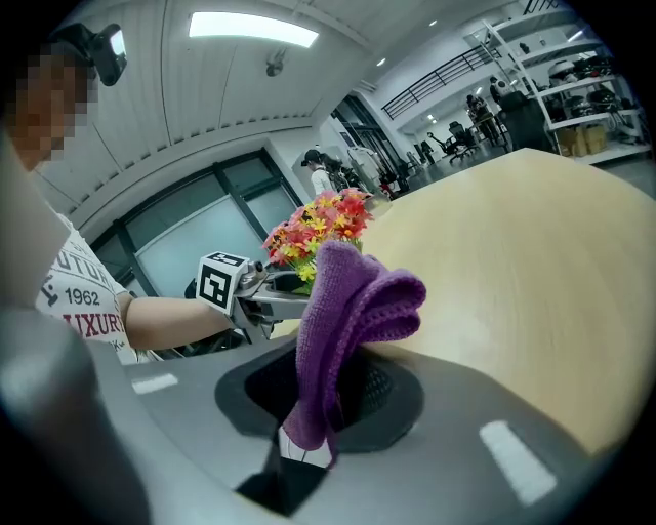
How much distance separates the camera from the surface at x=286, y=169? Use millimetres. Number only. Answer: 2506
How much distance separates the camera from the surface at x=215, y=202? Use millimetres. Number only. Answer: 2070
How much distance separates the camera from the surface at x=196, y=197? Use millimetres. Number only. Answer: 1957
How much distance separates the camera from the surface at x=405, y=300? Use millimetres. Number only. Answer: 87
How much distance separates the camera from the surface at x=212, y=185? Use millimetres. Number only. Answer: 2114
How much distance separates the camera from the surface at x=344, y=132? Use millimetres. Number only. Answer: 3416
